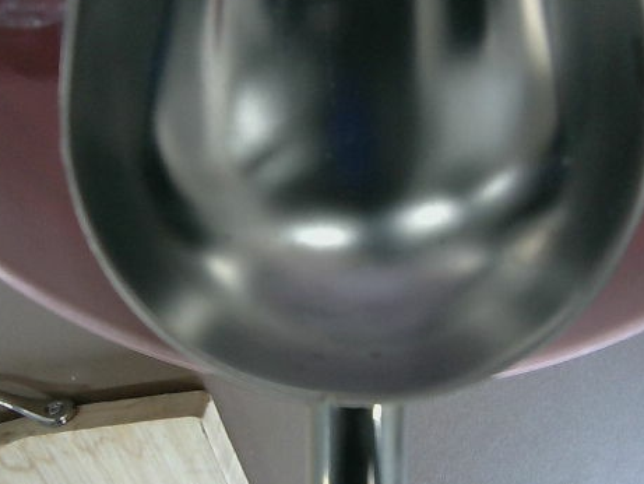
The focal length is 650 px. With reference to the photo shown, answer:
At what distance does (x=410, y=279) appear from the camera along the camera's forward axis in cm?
11.0

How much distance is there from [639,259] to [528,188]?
1.48 inches

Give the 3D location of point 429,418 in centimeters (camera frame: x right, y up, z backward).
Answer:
(4.5, -7.3, -26.9)

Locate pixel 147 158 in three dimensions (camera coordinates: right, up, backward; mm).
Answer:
(-31, 15, -113)

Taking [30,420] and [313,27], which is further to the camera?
[30,420]

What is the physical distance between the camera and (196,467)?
269 mm

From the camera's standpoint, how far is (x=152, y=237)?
0.373 feet

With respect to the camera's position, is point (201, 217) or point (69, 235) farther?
point (69, 235)

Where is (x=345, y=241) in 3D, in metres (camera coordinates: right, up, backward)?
(0.004, 0.000, -0.111)

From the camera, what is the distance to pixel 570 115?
0.114 meters

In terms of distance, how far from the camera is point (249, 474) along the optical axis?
0.293m

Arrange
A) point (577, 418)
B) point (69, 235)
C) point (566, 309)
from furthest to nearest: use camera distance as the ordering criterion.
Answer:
point (577, 418) > point (69, 235) > point (566, 309)

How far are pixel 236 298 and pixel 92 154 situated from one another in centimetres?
3.5

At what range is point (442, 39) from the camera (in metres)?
0.114

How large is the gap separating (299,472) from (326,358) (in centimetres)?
19.7

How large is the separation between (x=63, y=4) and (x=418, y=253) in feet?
0.319

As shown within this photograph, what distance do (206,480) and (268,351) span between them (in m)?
0.184

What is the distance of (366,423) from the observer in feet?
0.348

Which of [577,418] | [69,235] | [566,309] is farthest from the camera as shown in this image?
[577,418]

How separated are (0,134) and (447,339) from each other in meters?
0.105

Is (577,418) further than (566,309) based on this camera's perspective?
Yes

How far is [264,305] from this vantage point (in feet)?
0.375

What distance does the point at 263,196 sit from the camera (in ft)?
0.370
